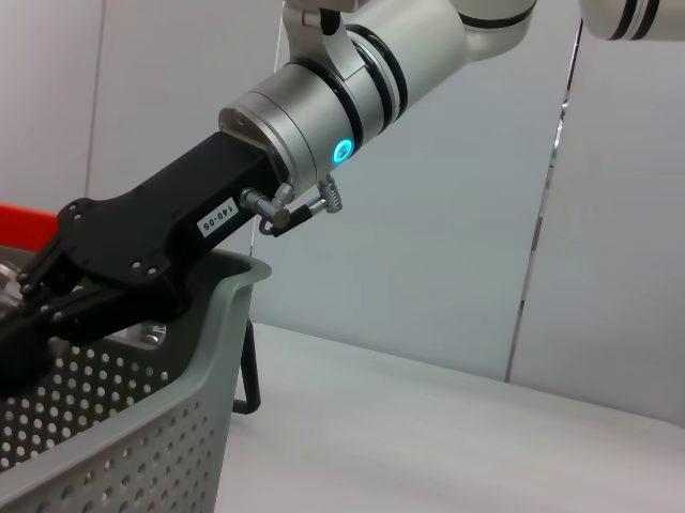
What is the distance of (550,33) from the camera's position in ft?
2.625

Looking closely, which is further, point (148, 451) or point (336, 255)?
point (336, 255)

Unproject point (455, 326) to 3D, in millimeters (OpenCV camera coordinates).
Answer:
(160, 87, 871)

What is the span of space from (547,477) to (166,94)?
0.612 metres

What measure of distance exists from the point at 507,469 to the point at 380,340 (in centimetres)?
34.4

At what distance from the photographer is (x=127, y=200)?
303 mm

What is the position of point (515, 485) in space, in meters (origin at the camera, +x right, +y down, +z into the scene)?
(0.152, 0.190, 0.556)

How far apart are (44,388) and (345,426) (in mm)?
303

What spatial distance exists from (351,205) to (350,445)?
39.9cm

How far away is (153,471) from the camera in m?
0.245

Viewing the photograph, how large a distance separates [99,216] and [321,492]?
29.0cm

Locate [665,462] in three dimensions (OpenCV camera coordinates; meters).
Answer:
(0.333, 0.203, 0.664)

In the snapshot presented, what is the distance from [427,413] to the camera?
27.00 inches

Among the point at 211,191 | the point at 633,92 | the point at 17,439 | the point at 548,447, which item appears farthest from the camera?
the point at 633,92

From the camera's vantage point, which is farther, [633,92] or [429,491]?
[633,92]

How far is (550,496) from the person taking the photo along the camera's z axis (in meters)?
0.546

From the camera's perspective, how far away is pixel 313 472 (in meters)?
0.519

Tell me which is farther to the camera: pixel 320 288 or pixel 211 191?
pixel 320 288

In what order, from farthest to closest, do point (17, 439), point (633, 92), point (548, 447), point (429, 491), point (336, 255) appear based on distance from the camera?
1. point (336, 255)
2. point (633, 92)
3. point (548, 447)
4. point (429, 491)
5. point (17, 439)

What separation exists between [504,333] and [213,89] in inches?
20.56

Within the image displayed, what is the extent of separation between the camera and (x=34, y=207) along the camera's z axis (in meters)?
0.519

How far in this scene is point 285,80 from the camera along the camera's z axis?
1.049 feet

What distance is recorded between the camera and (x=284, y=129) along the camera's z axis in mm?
309
